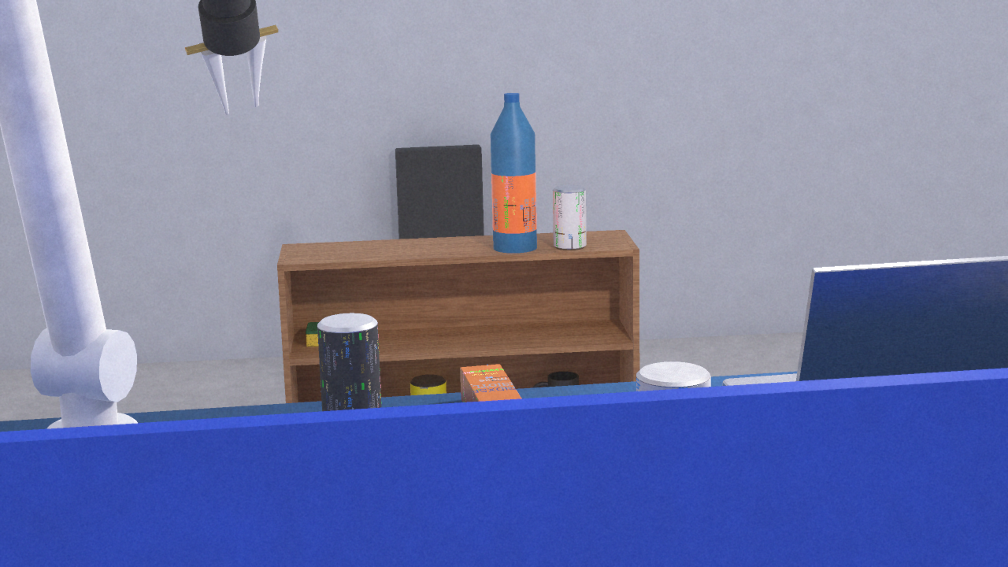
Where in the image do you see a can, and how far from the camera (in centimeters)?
(349,362), 166.1 centimeters

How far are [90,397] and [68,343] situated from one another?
62 mm

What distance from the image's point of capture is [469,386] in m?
1.715

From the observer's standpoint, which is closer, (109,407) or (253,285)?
(109,407)

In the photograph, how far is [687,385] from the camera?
1.721m

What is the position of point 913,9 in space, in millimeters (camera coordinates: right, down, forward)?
(1326, -890, 4960)

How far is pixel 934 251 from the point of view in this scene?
5.172 metres

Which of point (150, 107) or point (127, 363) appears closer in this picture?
point (127, 363)

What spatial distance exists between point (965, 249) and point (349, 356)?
3928mm

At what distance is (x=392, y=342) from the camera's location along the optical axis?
10.272ft

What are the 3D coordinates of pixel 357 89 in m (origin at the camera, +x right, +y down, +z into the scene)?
(-0.465, -0.619, 4.876)

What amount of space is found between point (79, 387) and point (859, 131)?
387.2 cm

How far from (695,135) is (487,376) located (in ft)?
11.082

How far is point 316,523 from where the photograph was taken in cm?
94.5

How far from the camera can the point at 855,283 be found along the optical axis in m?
1.477

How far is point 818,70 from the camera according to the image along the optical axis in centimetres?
498.4

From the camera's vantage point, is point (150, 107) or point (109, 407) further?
point (150, 107)

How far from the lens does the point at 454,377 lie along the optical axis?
3.264 metres
